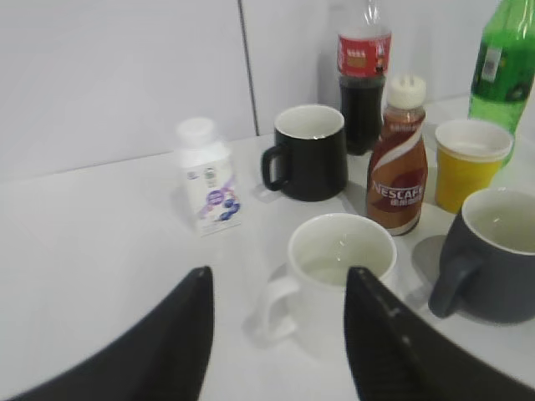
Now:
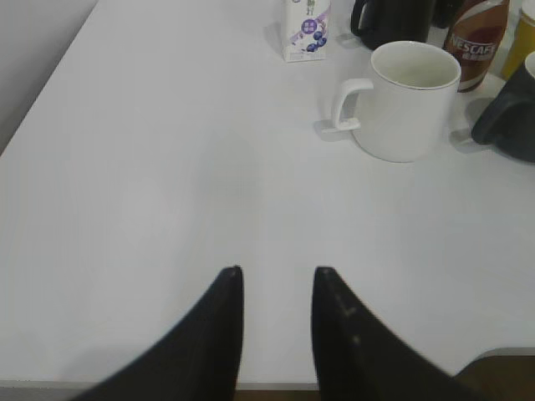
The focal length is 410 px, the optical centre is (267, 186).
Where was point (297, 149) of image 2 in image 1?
[225, 375]
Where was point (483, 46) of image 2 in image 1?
[410, 190]
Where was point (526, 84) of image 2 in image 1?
[474, 244]
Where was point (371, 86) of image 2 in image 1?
[297, 288]
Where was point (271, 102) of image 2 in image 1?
hidden
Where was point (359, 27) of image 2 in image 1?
[273, 180]
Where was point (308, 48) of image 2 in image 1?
[221, 218]
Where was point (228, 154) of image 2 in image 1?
out of view
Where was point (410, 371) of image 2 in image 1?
on the gripper
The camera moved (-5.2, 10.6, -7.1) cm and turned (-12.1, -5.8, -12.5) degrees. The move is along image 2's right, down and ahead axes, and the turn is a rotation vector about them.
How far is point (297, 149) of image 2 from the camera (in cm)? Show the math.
Match in image 1: (225, 375)
Lens distortion: small
With the camera's turn undone = (225, 375) rotated by (12.1, 5.8, 12.5) degrees = (240, 269)
Disparity in y = 269 − 149 = 120 px
Pixels from centre = 269 − 186 = 83 px
Depth = (focal length × move down − pixels from centre × move ahead) / disparity = (410 × 10.6 − 83 × (-7.1)) / 120 = (4346 − (-589.3)) / 120 = 4935.3 / 120 = 41.1 cm
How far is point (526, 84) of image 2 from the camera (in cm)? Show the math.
Match in image 1: (474, 244)
Lens distortion: small
With the camera's turn undone = (474, 244) rotated by (12.1, 5.8, 12.5) degrees = (515, 208)
Disparity in y = 208 − 84 = 124 px
Pixels from centre = 208 − 186 = 22 px
Depth = (focal length × move down − pixels from centre × move ahead) / disparity = (410 × 10.6 − 22 × (-7.1)) / 124 = (4346 − (-156.2)) / 124 = 4502.2 / 124 = 36.3 cm
